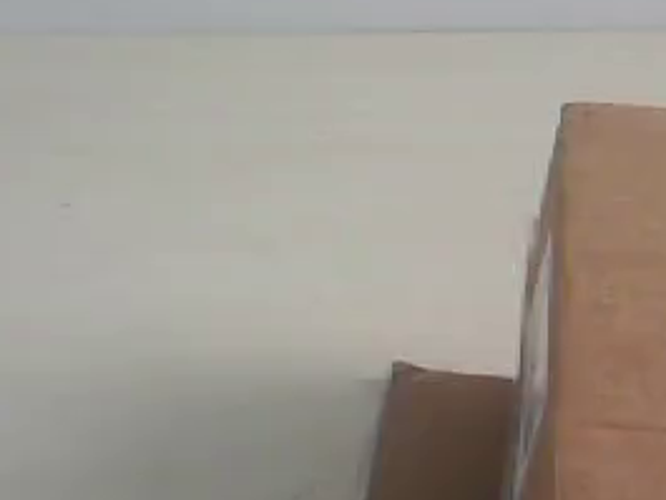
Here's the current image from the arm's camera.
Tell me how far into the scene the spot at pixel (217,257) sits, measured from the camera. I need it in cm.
49.5 cm
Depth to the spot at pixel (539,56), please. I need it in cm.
64.8 cm
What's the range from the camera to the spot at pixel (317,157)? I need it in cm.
56.4 cm
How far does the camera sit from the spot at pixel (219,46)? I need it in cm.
66.7 cm
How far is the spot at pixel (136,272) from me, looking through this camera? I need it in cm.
48.9 cm
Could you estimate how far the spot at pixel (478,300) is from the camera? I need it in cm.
46.5 cm
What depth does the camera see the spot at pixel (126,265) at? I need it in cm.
49.4 cm
